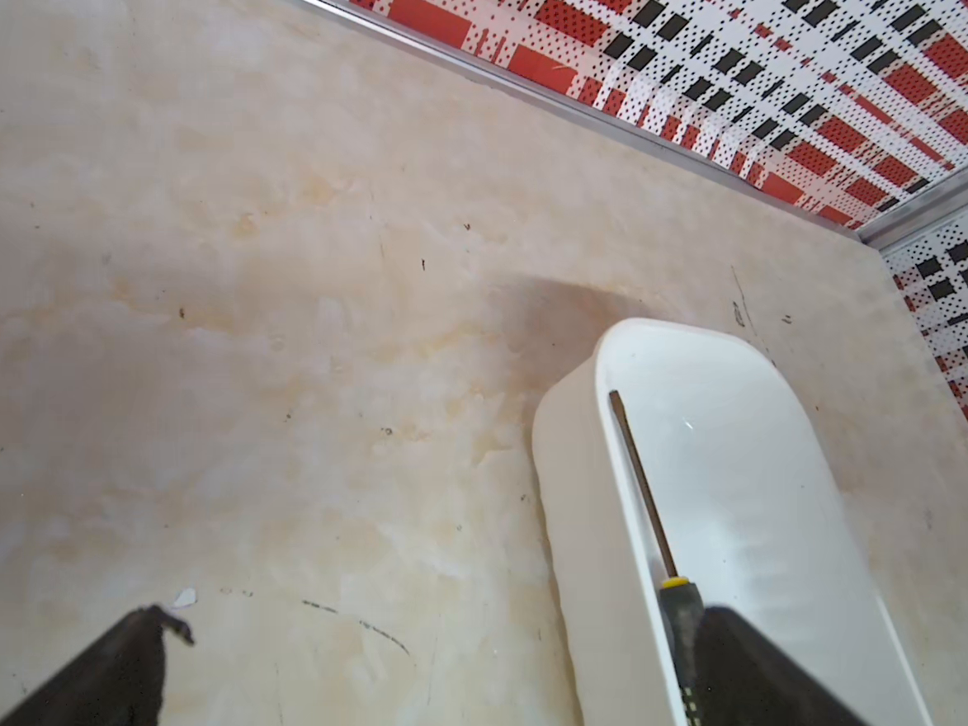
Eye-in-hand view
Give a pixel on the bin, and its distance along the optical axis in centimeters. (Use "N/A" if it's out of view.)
561,487, 25.9 cm

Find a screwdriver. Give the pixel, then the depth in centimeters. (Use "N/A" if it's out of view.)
646,487, 30.8 cm

